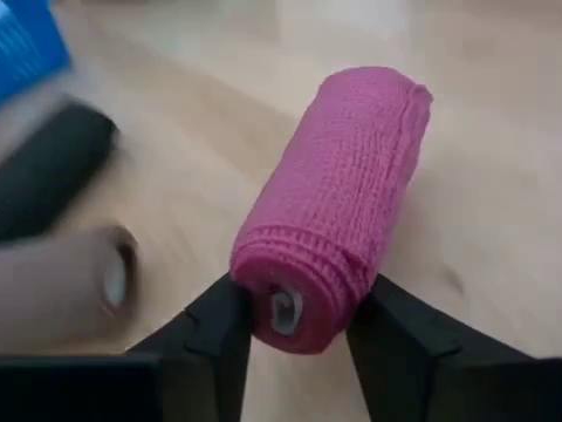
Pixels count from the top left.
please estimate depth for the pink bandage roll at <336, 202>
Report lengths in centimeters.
9.0 centimeters
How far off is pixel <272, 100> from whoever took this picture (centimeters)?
24.3 centimeters
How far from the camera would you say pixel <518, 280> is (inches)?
5.4 inches
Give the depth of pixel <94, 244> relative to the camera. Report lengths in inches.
5.8 inches
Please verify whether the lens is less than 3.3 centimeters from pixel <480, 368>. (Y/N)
N
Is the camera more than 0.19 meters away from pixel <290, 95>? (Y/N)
Y
